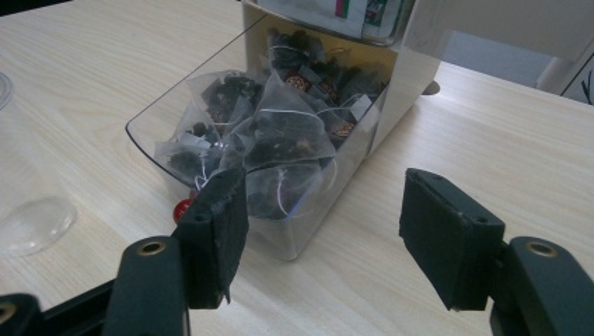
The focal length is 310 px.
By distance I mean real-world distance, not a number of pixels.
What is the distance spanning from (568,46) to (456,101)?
1.537 metres

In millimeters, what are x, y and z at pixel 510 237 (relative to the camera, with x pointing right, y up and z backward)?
(154, -49, -217)

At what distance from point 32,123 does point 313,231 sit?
27.3 cm

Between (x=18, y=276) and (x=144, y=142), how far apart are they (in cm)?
10.5

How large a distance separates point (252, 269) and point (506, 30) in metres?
1.773

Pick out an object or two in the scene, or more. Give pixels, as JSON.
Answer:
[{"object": "small red knob", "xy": [182, 209]}]

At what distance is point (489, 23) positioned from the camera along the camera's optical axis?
1.457 m

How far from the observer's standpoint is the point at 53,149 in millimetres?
251

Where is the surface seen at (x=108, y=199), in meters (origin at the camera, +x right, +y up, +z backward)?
(-0.135, -0.022, -0.219)

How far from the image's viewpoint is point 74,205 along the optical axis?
0.212 m

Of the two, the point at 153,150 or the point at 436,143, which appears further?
the point at 436,143

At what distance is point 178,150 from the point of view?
19.7 centimetres

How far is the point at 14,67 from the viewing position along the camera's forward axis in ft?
1.104

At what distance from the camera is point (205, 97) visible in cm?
22.3

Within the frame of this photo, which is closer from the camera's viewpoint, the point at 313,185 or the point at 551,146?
the point at 313,185

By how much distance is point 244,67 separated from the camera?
0.811 feet

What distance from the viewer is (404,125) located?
0.991ft

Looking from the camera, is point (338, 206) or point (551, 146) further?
point (551, 146)
